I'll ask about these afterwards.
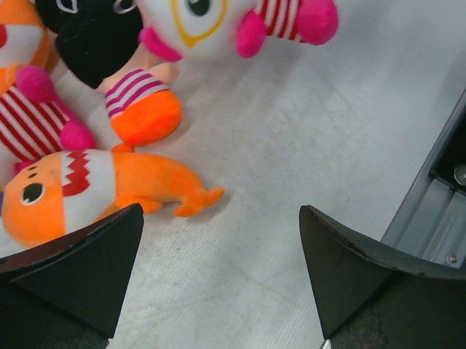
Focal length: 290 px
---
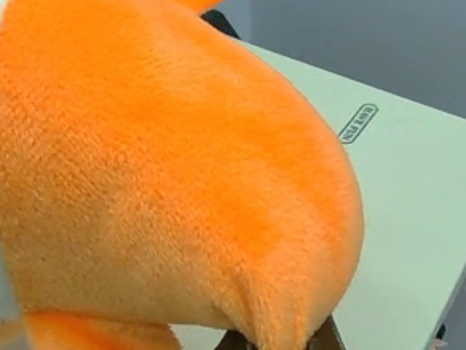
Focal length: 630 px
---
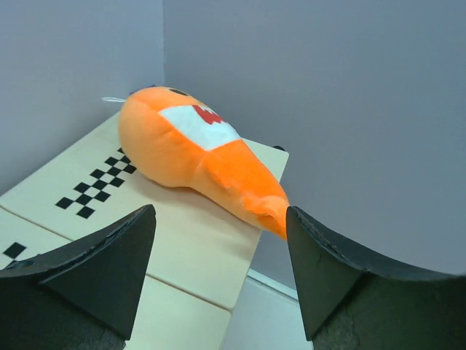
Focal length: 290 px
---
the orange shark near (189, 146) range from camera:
28.0 cm
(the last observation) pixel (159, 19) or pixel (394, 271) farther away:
pixel (159, 19)
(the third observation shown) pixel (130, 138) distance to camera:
28.6 cm
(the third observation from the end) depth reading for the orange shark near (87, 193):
28.3 cm
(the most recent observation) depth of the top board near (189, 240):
27.0 cm
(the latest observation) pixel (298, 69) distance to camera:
38.8 cm
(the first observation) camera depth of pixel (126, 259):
12.8 cm
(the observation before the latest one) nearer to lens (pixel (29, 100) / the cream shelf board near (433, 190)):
pixel (29, 100)
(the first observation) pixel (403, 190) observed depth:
35.5 cm
